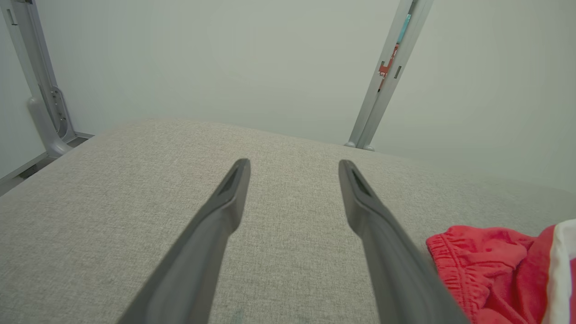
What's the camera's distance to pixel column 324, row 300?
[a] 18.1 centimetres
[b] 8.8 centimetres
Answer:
[a]
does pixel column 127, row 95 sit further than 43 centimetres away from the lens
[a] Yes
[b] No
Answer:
[a]
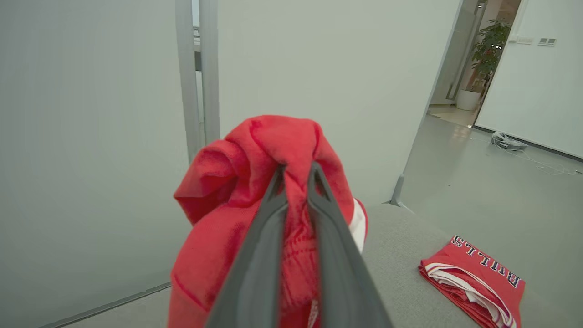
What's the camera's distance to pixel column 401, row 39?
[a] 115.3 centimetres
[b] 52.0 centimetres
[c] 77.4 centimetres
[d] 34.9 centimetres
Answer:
[c]
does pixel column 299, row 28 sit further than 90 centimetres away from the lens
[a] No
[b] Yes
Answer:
[a]
